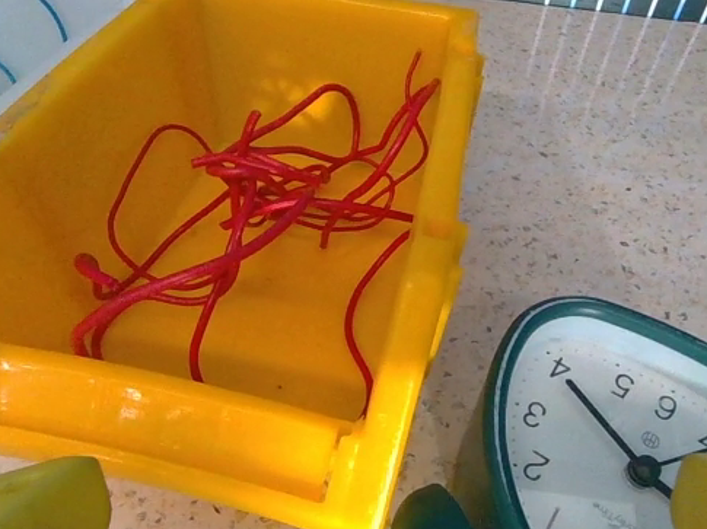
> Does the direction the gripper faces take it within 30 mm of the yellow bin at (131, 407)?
nope
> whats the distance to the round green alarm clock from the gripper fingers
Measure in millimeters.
71 mm
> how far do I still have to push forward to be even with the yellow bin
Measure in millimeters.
41 mm
